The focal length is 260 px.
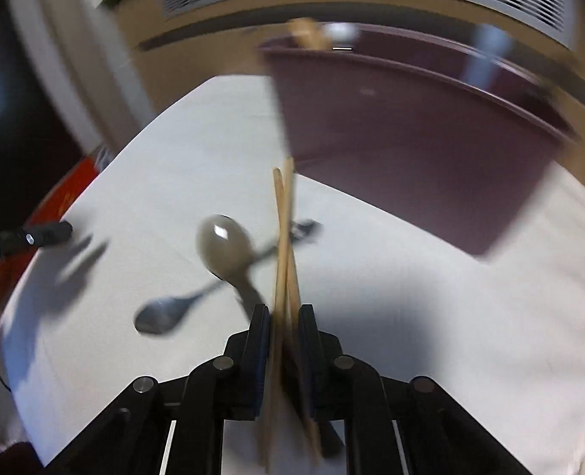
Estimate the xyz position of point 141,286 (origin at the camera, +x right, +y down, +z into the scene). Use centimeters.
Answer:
(-10.7, 3.5, 16.3)

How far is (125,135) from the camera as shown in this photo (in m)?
0.535

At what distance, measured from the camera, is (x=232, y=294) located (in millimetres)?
151

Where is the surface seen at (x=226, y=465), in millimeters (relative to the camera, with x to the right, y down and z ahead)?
(-33, 116, 93)

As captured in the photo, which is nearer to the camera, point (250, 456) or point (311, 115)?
point (250, 456)

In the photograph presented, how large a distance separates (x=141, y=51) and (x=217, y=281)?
574 millimetres

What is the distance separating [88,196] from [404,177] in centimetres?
33.0

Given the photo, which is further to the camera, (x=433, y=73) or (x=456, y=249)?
(x=456, y=249)

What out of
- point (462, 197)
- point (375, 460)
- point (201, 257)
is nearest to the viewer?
point (375, 460)

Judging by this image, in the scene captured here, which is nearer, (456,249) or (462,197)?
(462,197)

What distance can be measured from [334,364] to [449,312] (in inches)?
3.52

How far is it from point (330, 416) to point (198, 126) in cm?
31.0

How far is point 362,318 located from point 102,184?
1.022 ft

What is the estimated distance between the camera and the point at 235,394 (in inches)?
2.62

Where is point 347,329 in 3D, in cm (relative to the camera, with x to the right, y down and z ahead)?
(2.9, 4.8, 13.0)

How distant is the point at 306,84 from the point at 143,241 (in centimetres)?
16.5

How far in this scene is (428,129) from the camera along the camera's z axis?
0.321 feet

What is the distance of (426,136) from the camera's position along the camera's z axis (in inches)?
3.98

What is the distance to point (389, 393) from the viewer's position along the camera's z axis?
0.067 metres

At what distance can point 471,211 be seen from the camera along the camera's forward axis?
0.371 ft

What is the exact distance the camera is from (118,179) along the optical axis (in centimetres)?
24.8

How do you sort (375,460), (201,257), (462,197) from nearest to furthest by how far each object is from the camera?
1. (375,460)
2. (462,197)
3. (201,257)

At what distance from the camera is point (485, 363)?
4.03 inches
